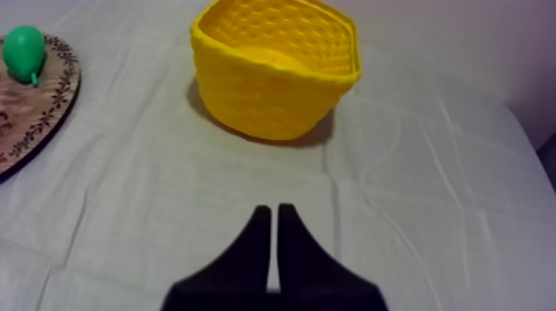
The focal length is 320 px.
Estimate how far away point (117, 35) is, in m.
0.41
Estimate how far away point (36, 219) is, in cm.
21.9
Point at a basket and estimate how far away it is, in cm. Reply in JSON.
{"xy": [277, 67], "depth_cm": 27.2}
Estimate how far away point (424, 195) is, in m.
0.38
